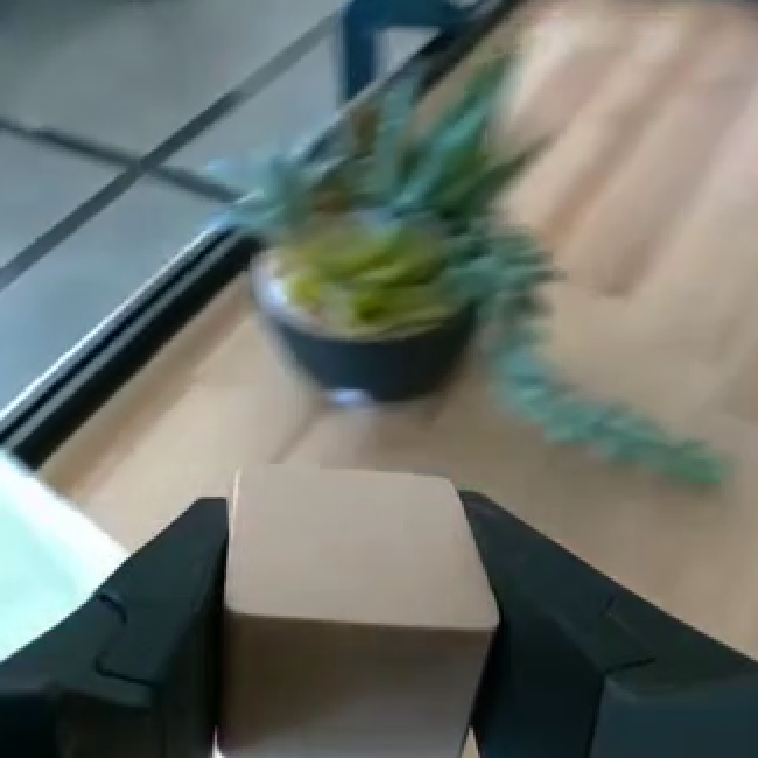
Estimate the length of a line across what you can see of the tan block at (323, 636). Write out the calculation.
Real size ~ 2.8 cm
Edges: (226, 631), (489, 647)
Size in the image = sqrt((489 - 226)**2 + (647 - 631)**2) = 263 px
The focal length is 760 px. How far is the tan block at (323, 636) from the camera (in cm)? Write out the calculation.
Depth = focal length * real size / size in the image = 760 * 2.8 / 263 = 8.1 cm
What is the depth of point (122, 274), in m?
1.939
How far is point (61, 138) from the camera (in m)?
2.497
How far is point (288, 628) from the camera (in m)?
0.080
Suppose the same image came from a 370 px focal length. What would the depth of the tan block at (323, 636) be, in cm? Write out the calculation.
Depth = focal length * real size / size in the image = 370 * 2.8 / 263 = 3.9 cm
